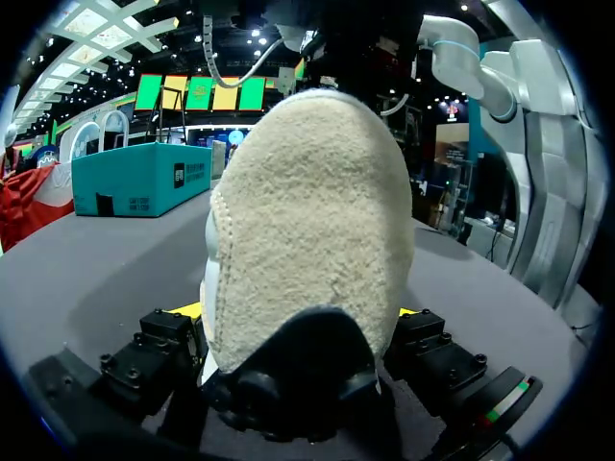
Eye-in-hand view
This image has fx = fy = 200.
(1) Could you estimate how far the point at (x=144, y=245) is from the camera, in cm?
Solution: It's roughly 21 centimeters from the lens.
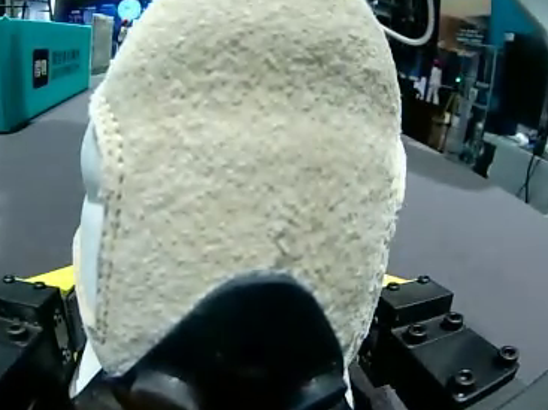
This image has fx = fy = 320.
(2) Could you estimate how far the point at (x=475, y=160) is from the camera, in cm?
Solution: It's roughly 184 centimeters from the lens.
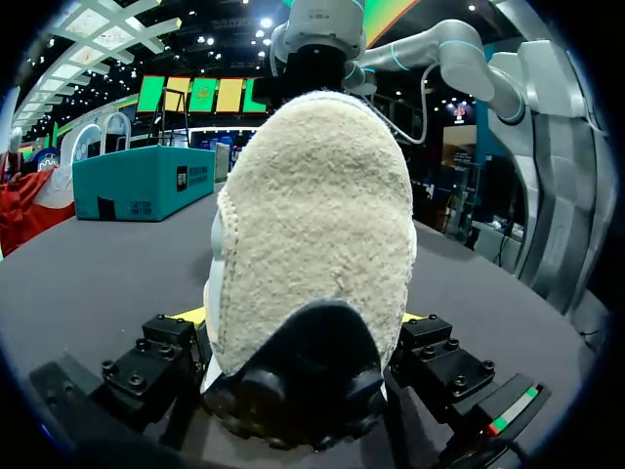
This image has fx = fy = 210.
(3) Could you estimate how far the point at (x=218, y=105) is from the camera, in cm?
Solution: It's roughly 487 centimeters from the lens.
